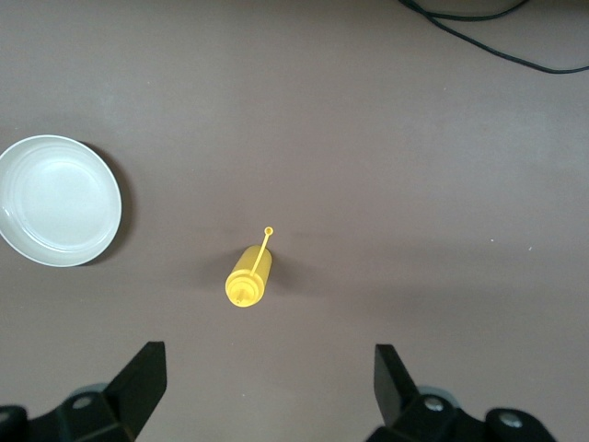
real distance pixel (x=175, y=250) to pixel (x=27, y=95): 12.5 inches.
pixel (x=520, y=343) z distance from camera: 23.5 inches.
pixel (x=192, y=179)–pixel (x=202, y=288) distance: 7.0 inches.
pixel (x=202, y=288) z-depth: 22.8 inches.
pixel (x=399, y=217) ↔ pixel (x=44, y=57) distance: 23.0 inches.
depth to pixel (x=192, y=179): 21.7 inches.
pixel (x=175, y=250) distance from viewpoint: 22.4 inches.
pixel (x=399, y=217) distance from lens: 22.1 inches.
